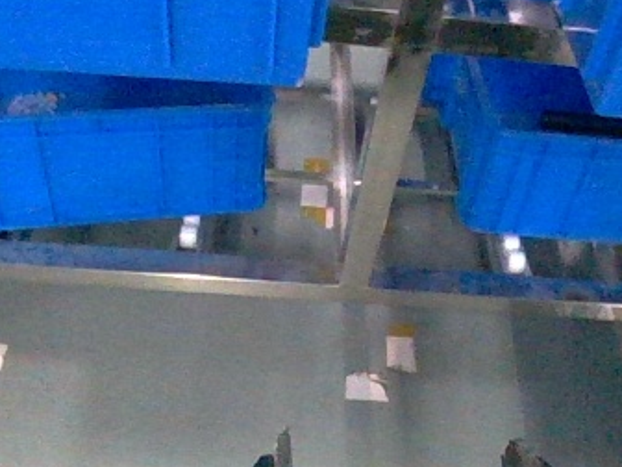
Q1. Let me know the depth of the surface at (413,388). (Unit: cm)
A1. 117.9 cm

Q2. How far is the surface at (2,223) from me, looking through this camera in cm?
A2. 96.1 cm

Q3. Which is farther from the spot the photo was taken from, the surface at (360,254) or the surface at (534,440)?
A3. the surface at (534,440)

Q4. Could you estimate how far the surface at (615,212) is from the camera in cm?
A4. 101.7 cm

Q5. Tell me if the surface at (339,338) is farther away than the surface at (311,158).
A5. no

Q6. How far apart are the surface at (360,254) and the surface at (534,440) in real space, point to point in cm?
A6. 47.3 cm

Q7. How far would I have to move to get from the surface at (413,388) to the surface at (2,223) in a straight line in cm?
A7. 65.0 cm

